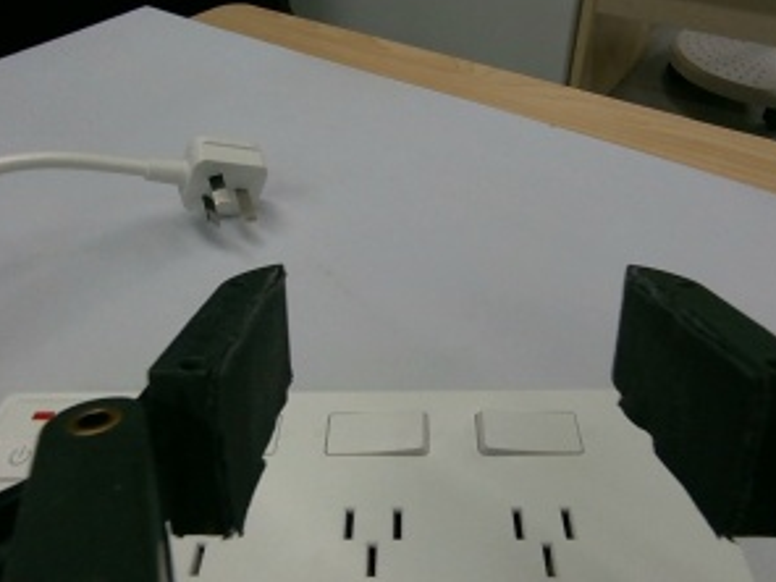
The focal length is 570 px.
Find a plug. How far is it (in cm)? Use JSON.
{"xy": [224, 182], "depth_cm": 26.3}
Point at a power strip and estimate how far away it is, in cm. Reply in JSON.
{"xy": [452, 486], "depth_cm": 15.4}
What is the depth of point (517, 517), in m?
0.148
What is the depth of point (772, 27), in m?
1.146
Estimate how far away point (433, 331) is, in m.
0.227
